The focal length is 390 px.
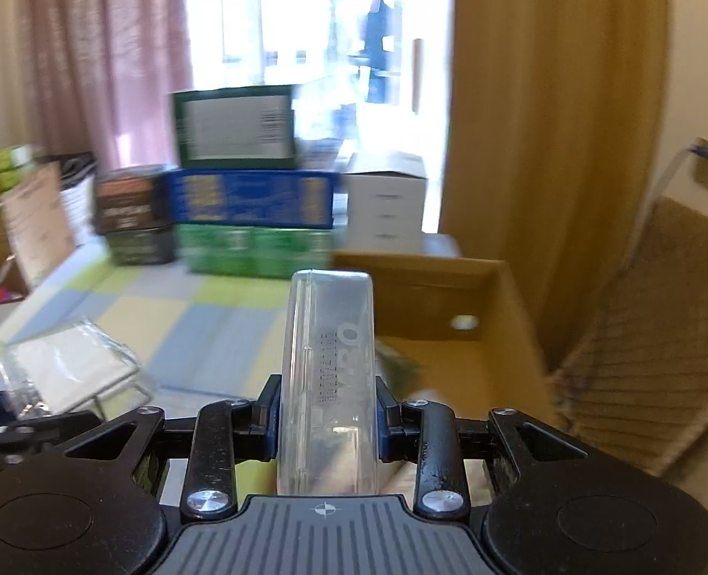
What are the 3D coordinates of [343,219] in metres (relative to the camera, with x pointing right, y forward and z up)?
(-0.015, 0.606, 0.103)

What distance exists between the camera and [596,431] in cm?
72.1

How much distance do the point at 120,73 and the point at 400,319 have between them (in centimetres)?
157.6

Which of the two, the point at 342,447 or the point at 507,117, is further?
the point at 507,117

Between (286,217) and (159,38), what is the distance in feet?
4.169

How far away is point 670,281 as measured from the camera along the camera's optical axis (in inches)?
22.51

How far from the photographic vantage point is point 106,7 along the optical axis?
3.629ft

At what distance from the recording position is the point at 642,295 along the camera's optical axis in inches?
25.60

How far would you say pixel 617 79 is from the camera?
0.588 meters

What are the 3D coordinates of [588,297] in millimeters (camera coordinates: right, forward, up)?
(581, 874, -24)

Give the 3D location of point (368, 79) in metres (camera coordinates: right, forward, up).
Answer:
(0.089, 1.890, 1.081)

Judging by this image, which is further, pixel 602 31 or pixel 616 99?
pixel 616 99

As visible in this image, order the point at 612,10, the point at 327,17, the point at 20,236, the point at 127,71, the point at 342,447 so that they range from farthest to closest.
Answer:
1. the point at 327,17
2. the point at 127,71
3. the point at 20,236
4. the point at 612,10
5. the point at 342,447

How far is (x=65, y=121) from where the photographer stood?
141.8 centimetres

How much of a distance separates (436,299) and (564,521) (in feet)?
1.482

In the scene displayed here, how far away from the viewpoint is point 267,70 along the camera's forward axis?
4.979ft

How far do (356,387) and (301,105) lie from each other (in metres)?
0.488

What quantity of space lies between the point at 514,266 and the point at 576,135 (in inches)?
12.41

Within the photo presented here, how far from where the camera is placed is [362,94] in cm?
193.5

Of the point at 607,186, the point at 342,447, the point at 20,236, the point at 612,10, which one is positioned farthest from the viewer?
the point at 20,236

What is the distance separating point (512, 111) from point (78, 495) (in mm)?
781

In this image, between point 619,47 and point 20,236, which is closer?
point 619,47

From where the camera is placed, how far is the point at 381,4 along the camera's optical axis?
1688 millimetres
